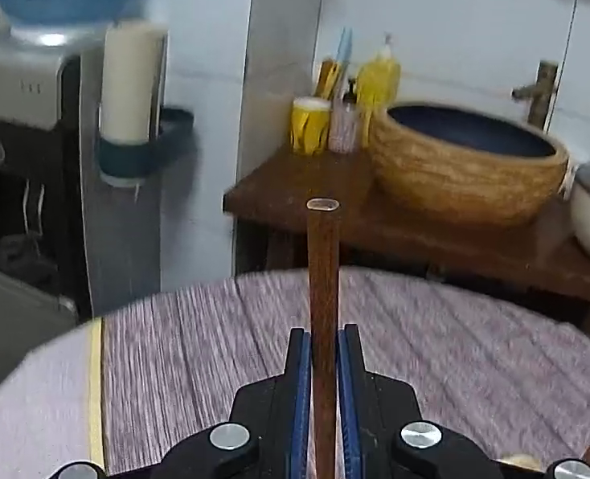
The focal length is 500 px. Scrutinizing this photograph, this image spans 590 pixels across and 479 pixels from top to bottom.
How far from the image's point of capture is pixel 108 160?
695 millimetres

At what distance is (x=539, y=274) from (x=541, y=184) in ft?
0.492

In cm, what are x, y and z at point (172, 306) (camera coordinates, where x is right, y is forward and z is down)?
(-13.8, 54.2, 7.6)

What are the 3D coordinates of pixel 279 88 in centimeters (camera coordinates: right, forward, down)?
(-3.4, 97.4, -30.6)

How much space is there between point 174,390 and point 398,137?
0.541 metres

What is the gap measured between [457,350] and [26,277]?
0.734 metres

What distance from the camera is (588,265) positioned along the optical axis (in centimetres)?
72.9

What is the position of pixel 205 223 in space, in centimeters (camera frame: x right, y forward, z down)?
(-17.6, 96.1, -3.0)

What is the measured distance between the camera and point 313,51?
3.681 ft

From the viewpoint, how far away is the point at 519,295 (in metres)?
0.762

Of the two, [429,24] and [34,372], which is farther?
[429,24]

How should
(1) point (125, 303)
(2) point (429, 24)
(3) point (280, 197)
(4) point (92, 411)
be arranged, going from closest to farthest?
(4) point (92, 411), (3) point (280, 197), (1) point (125, 303), (2) point (429, 24)

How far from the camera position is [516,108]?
1.038 meters

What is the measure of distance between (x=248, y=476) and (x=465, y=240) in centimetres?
75.2

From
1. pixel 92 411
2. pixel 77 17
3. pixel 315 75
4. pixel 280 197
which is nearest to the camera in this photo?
pixel 92 411

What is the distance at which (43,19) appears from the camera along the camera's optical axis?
65.2cm

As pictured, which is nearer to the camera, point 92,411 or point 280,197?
point 92,411

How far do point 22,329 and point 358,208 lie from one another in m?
0.671

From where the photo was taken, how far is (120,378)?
0.435 metres

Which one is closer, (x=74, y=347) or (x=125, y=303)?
(x=74, y=347)

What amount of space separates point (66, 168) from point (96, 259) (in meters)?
0.192

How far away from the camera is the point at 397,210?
2.766 feet

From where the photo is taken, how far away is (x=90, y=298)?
0.806 meters
